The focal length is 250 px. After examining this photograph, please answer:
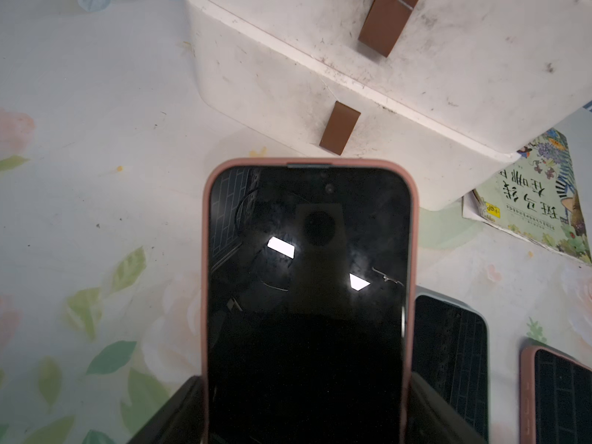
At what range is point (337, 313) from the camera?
8.1 cm

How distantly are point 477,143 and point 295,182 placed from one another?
17.1cm

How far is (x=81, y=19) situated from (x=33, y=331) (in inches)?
10.28

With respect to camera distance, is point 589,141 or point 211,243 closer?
point 211,243

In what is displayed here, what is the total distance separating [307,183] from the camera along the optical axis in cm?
8.3

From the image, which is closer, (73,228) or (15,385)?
(15,385)

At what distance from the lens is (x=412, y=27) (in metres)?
0.144

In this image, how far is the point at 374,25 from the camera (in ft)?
0.471

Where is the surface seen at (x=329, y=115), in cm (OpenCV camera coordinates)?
(2.7, -7.7, 19.9)

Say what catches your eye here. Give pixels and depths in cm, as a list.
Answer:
- pink case (413,230): 8.4 cm

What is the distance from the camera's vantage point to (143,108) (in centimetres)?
22.3

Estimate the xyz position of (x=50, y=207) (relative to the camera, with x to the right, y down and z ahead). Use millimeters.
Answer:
(-170, -9, 179)

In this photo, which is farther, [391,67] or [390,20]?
[391,67]

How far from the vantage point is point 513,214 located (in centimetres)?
26.6

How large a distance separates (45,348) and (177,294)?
7.6 centimetres

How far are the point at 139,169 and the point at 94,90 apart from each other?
8.4cm

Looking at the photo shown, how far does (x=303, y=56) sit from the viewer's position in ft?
0.584

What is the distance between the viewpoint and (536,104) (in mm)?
151
